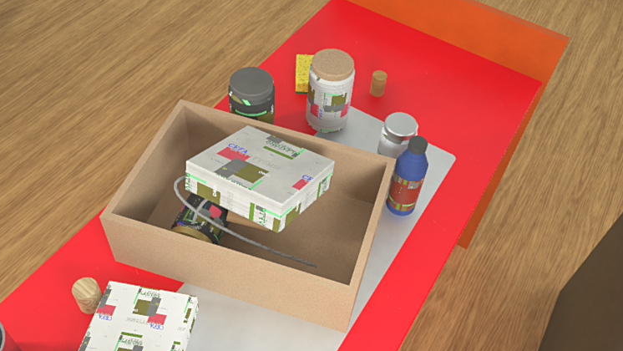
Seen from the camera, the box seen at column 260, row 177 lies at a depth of 0.858 meters.
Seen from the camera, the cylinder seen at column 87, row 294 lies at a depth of 0.859 meters.
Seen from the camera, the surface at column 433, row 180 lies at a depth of 1.095 meters.
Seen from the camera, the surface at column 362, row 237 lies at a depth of 1.002 meters.
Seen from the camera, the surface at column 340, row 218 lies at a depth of 1.025 meters.
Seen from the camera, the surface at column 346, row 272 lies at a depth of 0.959 meters.
